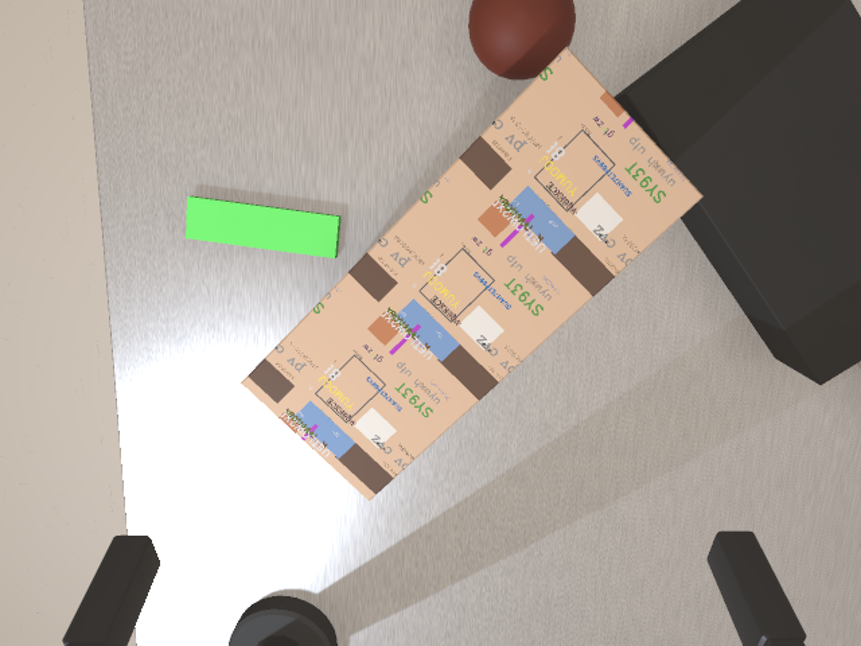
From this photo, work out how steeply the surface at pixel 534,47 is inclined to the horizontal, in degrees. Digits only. 39
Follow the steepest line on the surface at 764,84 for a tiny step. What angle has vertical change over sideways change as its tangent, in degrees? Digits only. 0
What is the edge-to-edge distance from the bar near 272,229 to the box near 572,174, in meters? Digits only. 0.018
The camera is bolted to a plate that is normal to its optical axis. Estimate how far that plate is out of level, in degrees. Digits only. 14
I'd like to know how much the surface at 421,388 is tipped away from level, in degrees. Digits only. 0
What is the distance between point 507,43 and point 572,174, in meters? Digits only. 0.135
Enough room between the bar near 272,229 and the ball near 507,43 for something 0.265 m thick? No.
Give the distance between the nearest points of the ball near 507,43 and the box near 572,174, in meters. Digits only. 0.007
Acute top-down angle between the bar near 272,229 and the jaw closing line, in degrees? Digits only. 8
